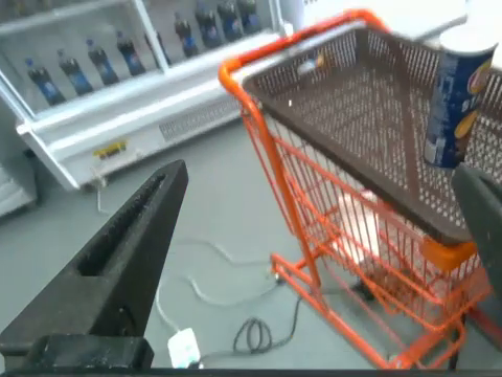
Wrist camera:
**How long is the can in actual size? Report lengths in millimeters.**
207 mm.

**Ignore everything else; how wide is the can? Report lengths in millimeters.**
62 mm.

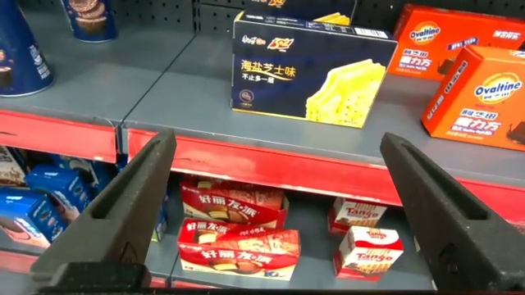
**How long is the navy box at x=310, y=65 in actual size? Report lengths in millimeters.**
172 mm.

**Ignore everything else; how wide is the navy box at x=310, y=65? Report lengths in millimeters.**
114 mm.

